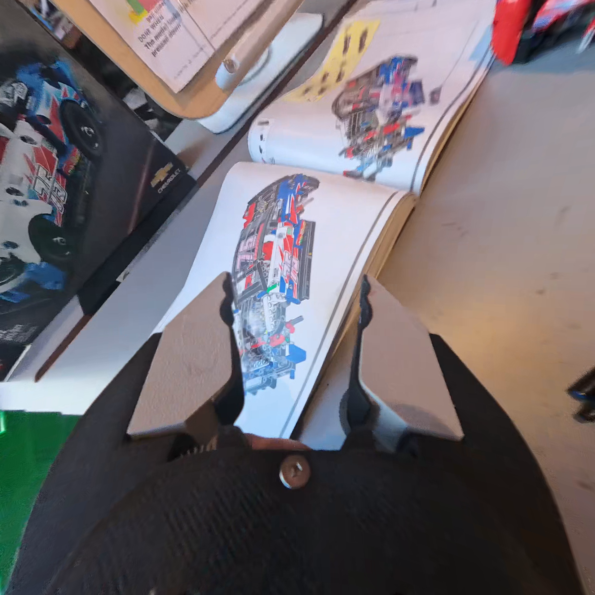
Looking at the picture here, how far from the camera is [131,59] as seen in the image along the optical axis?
0.245m

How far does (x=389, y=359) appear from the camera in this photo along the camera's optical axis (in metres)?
0.079

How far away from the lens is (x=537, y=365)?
0.147 meters

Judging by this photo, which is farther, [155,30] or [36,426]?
[155,30]

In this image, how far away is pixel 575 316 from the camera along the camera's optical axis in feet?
0.481

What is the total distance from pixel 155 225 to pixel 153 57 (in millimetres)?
190

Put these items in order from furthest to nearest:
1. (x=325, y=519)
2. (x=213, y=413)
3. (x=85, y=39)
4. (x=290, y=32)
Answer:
(x=85, y=39), (x=290, y=32), (x=213, y=413), (x=325, y=519)

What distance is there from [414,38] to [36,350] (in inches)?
25.79

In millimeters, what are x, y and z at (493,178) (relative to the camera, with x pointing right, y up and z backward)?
(150, 91, -191)

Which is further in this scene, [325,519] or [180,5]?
[180,5]

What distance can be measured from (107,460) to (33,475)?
7.96 inches

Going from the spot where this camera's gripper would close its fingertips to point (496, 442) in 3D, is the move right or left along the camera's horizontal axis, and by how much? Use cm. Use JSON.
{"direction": "right", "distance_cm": 4.7}

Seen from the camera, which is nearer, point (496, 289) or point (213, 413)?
point (213, 413)

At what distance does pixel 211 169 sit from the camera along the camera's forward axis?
0.352 meters

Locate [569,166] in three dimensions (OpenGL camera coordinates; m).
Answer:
(0.189, 0.091, -0.173)

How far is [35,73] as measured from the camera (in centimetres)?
24.2

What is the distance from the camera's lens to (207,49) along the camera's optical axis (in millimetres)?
262

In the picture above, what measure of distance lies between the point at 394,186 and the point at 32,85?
1.192ft

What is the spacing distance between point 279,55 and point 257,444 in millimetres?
495

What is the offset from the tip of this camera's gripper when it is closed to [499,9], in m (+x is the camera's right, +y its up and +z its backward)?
(0.158, 0.210, -0.043)

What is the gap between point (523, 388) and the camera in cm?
14.6

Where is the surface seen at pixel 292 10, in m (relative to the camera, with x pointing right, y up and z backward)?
(-0.006, 0.328, -0.285)

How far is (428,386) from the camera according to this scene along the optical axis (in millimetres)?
71

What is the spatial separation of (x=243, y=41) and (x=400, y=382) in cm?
35.9

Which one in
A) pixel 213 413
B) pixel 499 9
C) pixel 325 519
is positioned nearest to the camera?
pixel 325 519

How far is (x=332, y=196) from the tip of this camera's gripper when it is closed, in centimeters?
8.1

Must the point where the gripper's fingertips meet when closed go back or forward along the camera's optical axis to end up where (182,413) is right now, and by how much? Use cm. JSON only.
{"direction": "back", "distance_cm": 8.8}
